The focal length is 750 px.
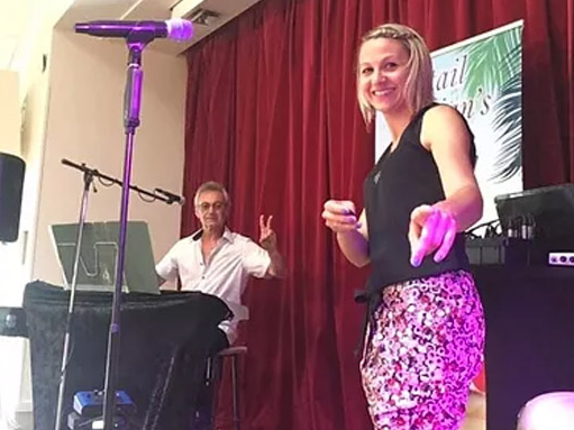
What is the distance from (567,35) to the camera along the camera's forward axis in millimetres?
2342

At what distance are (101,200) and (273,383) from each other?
6.05 feet

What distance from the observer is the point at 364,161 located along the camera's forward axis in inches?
128

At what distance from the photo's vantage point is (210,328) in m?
2.57

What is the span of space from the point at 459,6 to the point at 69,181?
9.86 ft

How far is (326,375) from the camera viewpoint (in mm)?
3433

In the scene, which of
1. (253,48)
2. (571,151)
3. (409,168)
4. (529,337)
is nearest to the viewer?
(409,168)

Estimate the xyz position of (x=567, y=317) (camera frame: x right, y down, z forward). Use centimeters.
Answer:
(65, 24, 173)

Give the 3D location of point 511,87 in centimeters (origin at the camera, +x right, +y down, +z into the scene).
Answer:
(68, -39, 228)

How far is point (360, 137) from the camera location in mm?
3297

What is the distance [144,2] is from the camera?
4.45 meters

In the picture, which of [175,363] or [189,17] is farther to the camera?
[189,17]

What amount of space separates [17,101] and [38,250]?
1129 millimetres

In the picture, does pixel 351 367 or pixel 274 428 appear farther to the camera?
pixel 274 428

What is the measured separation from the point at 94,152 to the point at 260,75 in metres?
1.34

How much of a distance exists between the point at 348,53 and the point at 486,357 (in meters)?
1.97

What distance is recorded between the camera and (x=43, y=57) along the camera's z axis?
5198mm

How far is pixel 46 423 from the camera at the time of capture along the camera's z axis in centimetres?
268

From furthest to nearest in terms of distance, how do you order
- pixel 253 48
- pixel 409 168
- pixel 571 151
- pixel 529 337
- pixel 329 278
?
pixel 253 48
pixel 329 278
pixel 571 151
pixel 529 337
pixel 409 168

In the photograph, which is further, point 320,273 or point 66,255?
point 320,273

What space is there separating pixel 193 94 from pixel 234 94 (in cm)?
61

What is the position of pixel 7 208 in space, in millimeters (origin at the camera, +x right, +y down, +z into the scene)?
(-1024, -25, 2750)

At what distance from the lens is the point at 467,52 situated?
2.45 m
